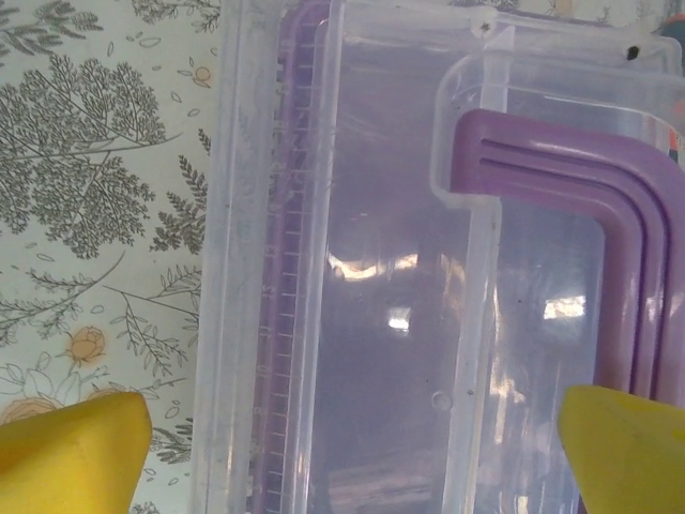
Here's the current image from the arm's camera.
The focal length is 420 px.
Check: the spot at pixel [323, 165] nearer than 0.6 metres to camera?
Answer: yes
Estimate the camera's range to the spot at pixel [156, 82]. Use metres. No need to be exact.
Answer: 0.22 metres
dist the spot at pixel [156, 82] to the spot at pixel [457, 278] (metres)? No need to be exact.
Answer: 0.20 metres
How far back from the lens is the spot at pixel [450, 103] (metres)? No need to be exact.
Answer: 0.23 metres
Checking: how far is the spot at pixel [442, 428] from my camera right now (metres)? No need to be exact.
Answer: 0.25 metres
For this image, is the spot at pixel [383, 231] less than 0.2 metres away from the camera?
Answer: no
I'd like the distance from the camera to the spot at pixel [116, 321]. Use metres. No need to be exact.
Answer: 0.23 metres
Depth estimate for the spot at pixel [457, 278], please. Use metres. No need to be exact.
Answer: 0.25 metres
